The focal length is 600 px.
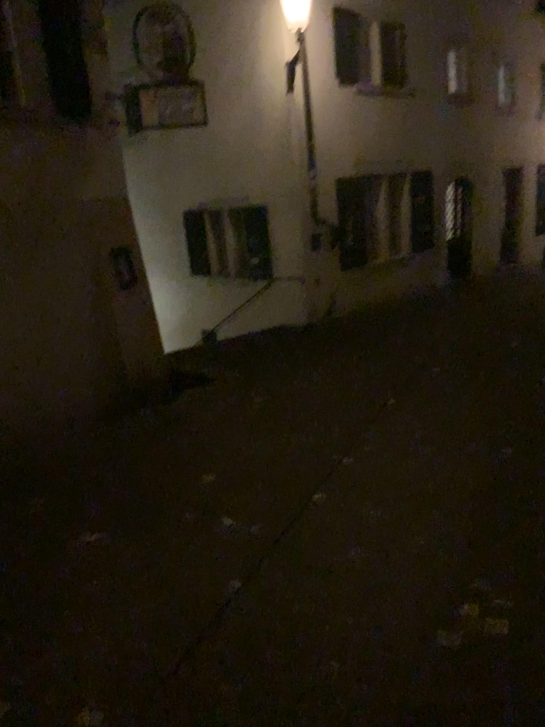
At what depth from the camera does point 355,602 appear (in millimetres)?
2689

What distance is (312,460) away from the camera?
4.68 m

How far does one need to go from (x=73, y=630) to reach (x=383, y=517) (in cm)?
182

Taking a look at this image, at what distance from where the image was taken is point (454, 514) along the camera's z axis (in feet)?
11.6

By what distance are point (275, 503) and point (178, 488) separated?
70 cm

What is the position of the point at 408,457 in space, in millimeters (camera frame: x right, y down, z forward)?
(1041, 770, 4582)

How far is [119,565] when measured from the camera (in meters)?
3.13

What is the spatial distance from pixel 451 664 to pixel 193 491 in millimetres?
2224

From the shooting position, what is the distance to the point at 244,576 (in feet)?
9.84

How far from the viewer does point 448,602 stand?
8.66 feet

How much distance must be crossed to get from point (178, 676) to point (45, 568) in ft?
3.81

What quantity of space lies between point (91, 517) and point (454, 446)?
2734mm

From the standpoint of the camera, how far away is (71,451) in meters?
4.88

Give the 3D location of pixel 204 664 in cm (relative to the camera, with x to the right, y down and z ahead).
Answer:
(-26, 120, 235)

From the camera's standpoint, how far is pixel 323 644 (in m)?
2.41

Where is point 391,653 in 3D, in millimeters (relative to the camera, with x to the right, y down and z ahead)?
(462, 1141, 2320)

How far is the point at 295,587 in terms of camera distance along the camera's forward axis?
2855 millimetres
